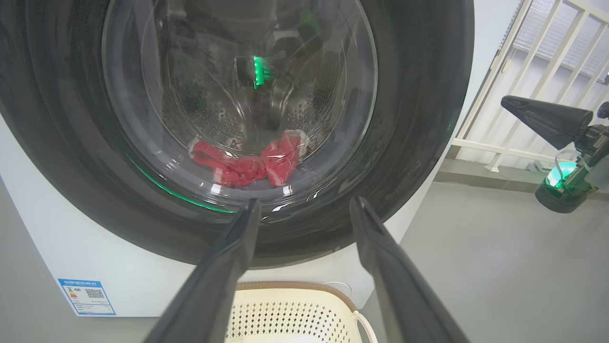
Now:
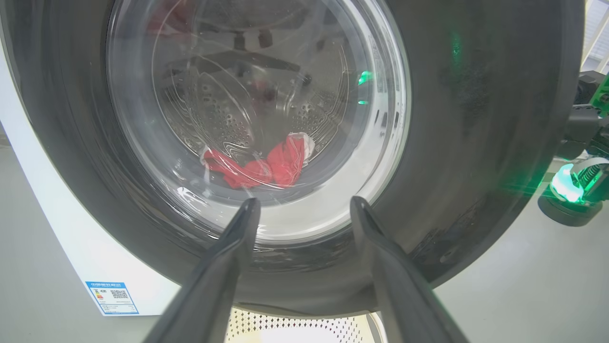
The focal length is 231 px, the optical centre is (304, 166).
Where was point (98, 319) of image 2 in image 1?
[71, 321]
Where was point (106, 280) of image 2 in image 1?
[81, 278]
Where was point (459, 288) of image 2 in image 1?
[448, 295]
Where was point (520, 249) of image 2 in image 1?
[508, 258]
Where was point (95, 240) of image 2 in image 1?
[70, 235]
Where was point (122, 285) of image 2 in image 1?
[98, 284]
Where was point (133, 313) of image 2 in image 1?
[109, 314]
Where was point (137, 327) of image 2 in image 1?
[114, 328]
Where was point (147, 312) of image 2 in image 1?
[125, 314]
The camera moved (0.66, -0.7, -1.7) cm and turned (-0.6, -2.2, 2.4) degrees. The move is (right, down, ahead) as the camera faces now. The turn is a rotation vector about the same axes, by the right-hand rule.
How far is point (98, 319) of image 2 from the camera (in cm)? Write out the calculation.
Same point in image 1: (71, 321)
Lens distortion: too large to triangulate
Estimated depth ~ 44.8 cm
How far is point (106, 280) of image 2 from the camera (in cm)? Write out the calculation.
Same point in image 1: (81, 278)
Lens distortion: too large to triangulate
Estimated depth ~ 38.7 cm
